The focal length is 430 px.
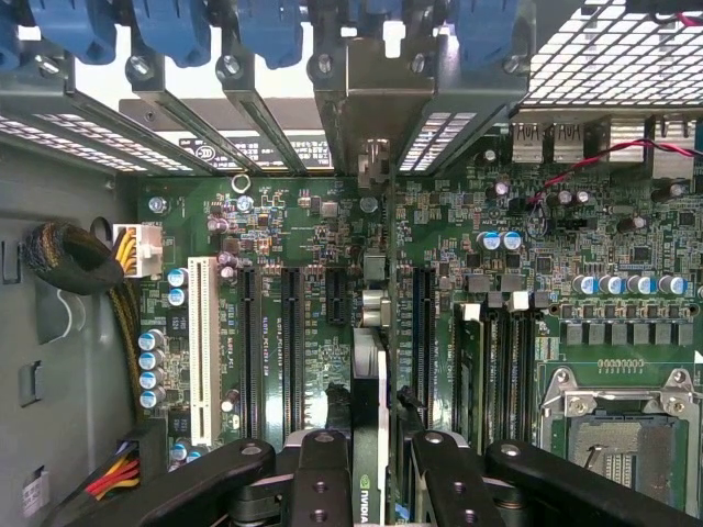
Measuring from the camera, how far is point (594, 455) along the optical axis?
205 millimetres

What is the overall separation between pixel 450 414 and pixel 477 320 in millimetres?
52

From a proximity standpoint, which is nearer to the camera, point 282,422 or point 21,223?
point 21,223

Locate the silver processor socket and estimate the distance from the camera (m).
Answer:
(621, 440), 0.205 m

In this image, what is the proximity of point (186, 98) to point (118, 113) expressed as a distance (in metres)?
0.024

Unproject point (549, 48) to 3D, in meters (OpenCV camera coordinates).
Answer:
(0.055, -0.061, 0.119)

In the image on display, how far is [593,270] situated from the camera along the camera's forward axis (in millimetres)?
204

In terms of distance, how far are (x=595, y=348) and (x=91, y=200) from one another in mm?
238

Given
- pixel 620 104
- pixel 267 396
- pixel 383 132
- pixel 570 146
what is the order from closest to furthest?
pixel 383 132, pixel 620 104, pixel 570 146, pixel 267 396

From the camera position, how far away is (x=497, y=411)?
0.206 metres

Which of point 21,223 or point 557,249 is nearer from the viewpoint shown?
point 21,223

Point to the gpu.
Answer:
(370, 379)

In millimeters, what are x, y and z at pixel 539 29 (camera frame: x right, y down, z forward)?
(46, -59, 105)

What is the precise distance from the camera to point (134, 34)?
92 millimetres

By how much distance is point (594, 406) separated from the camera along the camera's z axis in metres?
0.204

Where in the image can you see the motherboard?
[309,220]

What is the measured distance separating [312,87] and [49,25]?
0.052 meters

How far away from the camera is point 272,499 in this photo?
9.0cm

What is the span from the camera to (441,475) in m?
0.088

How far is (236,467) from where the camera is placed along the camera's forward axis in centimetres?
9.0
